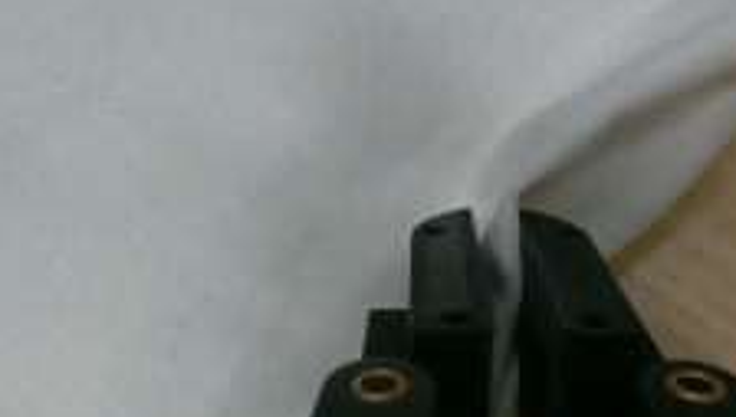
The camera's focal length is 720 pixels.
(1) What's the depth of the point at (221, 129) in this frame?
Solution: 4.8 in
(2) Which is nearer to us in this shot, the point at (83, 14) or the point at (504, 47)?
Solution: the point at (504, 47)
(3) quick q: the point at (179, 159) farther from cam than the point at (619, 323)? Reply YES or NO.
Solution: YES
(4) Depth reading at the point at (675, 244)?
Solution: 4.4 in
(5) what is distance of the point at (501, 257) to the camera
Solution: 3.7 in
